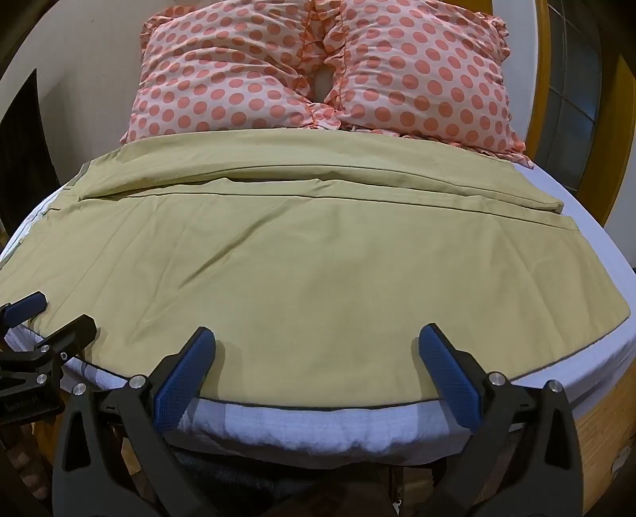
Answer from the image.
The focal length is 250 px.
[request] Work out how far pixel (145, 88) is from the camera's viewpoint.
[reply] Its depth is about 34.3 cm.
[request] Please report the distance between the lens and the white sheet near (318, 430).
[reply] Around 8.1 cm.
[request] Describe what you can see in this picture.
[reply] A bed with a pale sheet, a folded yellowish-green cloth laid across it and two ruffled polka-dot pillows is seen past black gripper jaws with blue pads.
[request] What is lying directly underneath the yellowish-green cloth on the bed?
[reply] A pale sheet
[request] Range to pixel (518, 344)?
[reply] Estimated at 9.9 cm.
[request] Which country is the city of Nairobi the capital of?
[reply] Kenya
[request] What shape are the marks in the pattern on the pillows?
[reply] Round dots
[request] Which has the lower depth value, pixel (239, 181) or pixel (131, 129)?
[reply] Pixel (239, 181) is closest.
